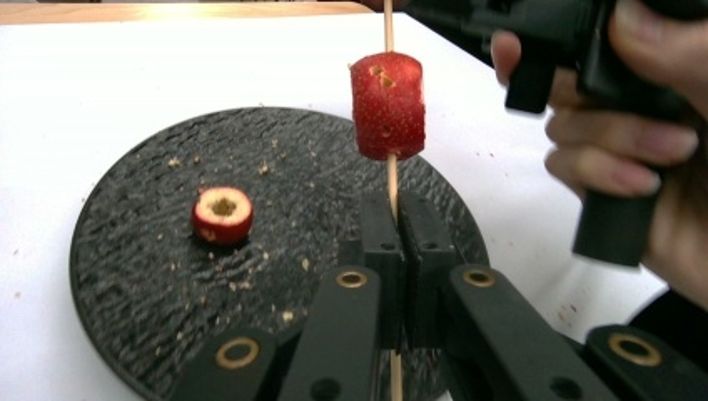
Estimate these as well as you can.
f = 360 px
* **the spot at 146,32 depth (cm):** 33.5
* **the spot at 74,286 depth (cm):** 13.9
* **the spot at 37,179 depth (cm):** 19.6
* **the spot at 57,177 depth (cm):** 20.0
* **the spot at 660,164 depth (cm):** 13.0
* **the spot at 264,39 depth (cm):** 38.8
